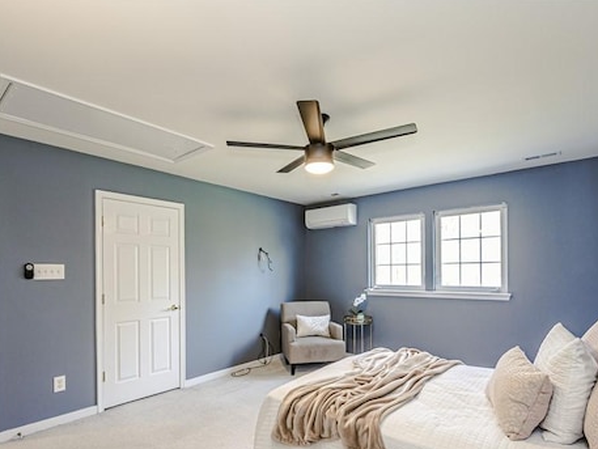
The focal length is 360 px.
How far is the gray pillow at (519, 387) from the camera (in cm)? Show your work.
Edges: (493, 370), (542, 422)
Actual span ≈ 30.0 cm
Apparent span = √((542 - 493)² + (422 - 370)²) = 71 px
Distance from the camera = focal length · actual span / apparent span = 360 · 30.0 / 71 = 152.1 cm
